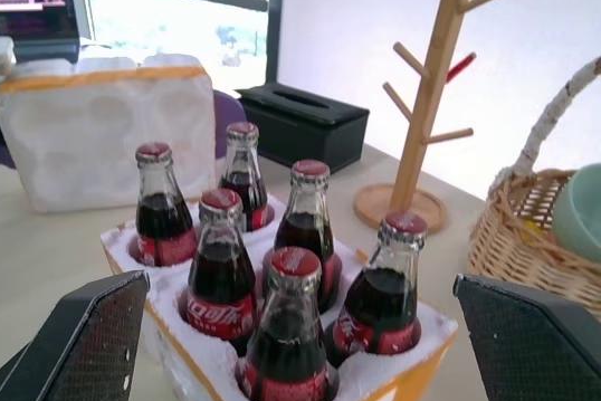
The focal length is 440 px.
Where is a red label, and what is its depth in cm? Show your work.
Pixel: (353, 336)
Edge pixels: (334, 328), (410, 347)
Apparent size = sqrt((410 - 334)^2 + (347 - 328)^2) = 78 px
Actual size ≈ 4.9 cm
Depth = focal length * actual size / apparent size = 440 * 4.9 / 78 = 27.6 cm
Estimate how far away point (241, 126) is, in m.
0.389
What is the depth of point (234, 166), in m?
0.392
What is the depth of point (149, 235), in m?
0.351
